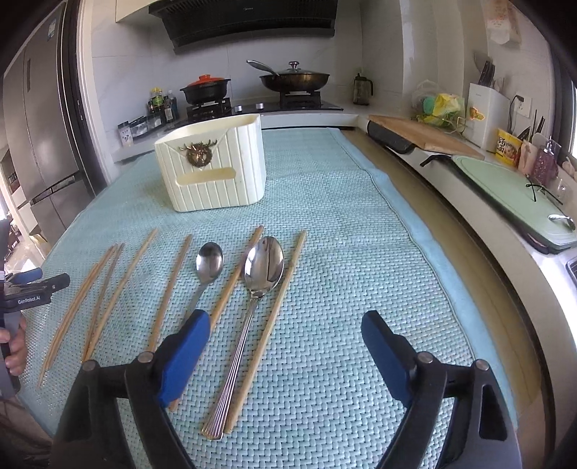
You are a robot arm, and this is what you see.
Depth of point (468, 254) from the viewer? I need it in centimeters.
23.5 cm
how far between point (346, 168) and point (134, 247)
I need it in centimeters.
42.7 cm
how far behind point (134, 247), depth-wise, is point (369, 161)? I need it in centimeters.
17.4 cm
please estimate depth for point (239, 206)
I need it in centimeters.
34.4 cm
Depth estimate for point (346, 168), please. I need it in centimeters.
43.5 cm
